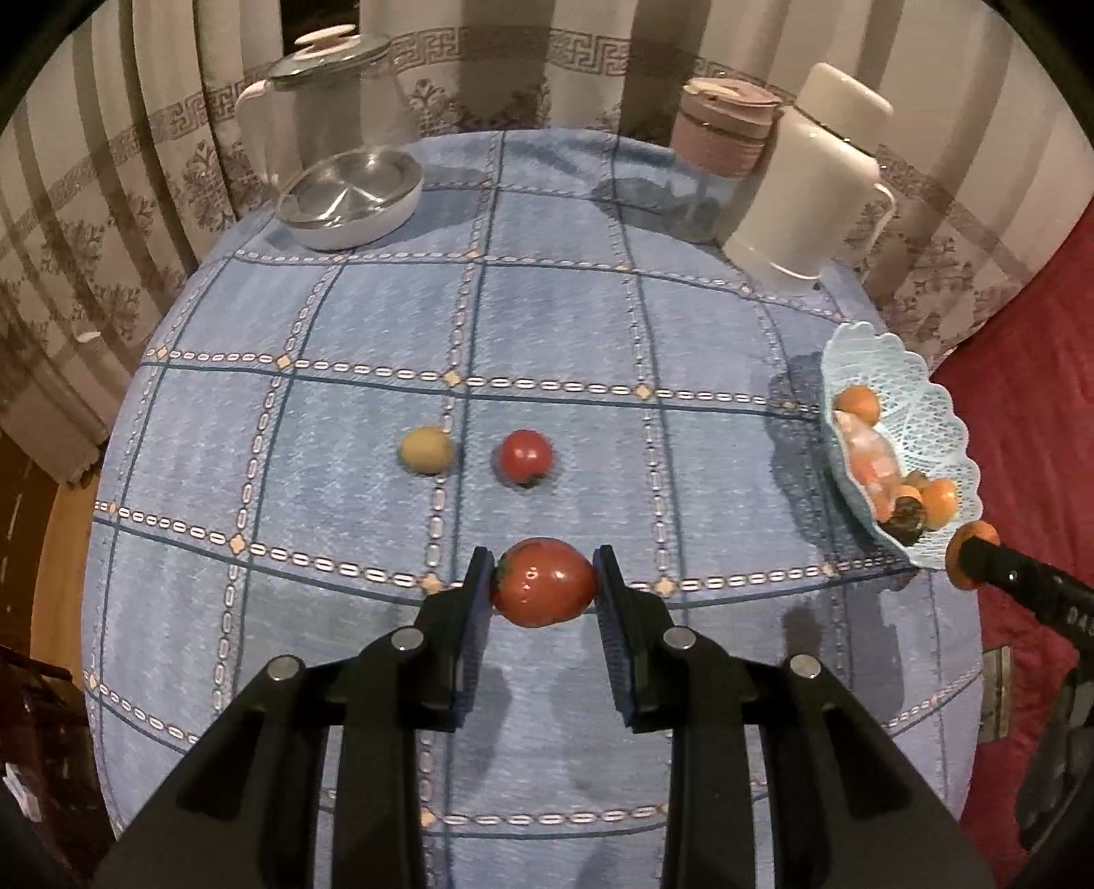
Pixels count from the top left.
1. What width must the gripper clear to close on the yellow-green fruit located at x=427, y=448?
0.028 meters
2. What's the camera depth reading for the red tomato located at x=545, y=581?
0.108 meters
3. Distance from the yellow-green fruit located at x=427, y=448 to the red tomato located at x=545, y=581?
0.138 meters
